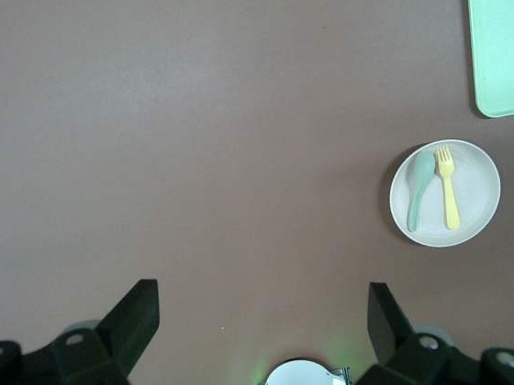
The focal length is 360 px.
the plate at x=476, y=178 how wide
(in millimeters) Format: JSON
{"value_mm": 197}
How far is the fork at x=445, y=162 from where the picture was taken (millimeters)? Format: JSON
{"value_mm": 624}
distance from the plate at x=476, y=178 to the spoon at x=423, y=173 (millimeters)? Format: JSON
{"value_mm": 108}
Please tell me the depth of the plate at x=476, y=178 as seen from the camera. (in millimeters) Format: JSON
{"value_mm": 644}
